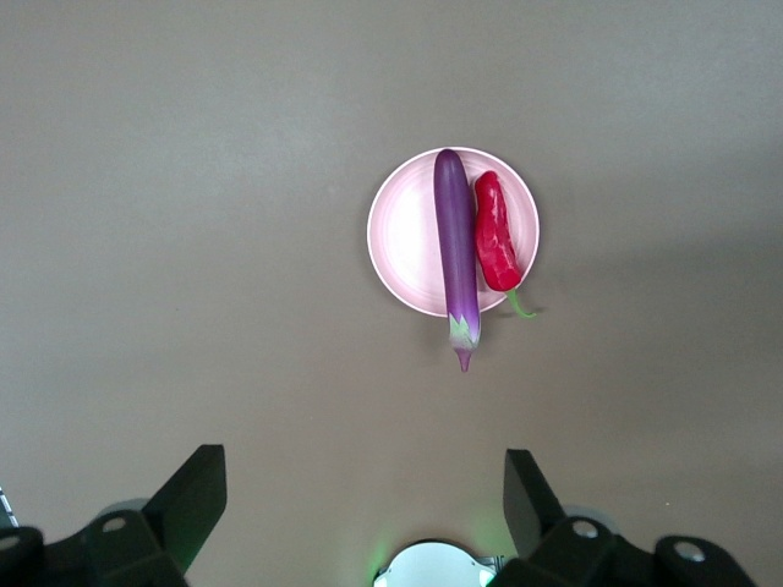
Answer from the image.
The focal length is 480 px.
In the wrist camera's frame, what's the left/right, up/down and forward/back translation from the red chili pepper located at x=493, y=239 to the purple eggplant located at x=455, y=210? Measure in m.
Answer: Left 0.043 m; up 0.030 m; back 0.007 m.
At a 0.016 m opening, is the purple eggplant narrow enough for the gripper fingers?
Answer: No.
